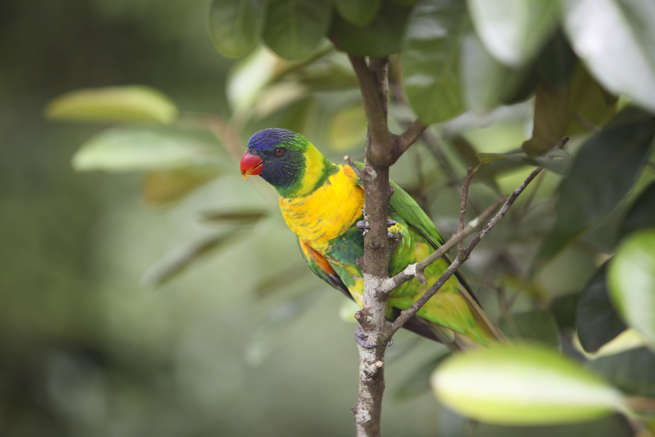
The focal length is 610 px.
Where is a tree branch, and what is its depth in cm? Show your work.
Position in the image: (466, 250)
Opposite edges: (392, 333), (566, 136)
Size in the image = √((566 - 392)² + (333 - 136)²) = 263 px
Real size ≈ 15.2 cm
Distance from the camera = focal length · real size / size in the image = 610 · 15.2 / 263 = 35.3 cm
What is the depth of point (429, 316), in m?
0.52
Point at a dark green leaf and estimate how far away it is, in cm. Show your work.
Position in the image: (185, 257)
Opposite edges: (141, 281), (237, 231)
Size in the image = √((237 - 141)² + (281 - 231)²) = 108 px
Real size ≈ 10.1 cm
Distance from the camera = focal length · real size / size in the image = 610 · 10.1 / 108 = 57.0 cm
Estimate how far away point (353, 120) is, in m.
0.63
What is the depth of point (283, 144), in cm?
43.7
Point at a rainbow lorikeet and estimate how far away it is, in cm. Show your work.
Position in the image: (341, 238)
Opposite edges: (251, 138), (486, 342)
Size in the image = √((486 - 251)² + (342 - 138)²) = 311 px
Real size ≈ 23.6 cm
Distance from the camera = focal length · real size / size in the image = 610 · 23.6 / 311 = 46.3 cm
